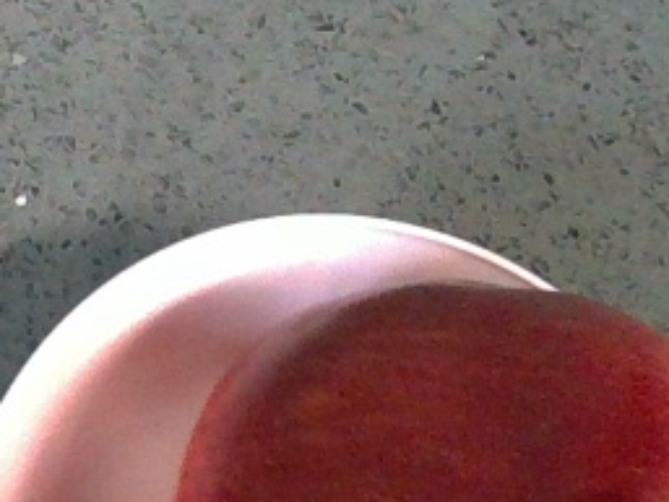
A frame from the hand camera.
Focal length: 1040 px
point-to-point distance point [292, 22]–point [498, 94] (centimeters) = 5.0
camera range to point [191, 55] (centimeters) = 23.0
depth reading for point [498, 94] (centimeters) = 24.9
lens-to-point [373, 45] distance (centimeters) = 24.5
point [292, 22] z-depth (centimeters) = 24.2
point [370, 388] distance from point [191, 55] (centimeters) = 13.0
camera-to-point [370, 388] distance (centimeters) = 11.8
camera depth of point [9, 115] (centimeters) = 21.0
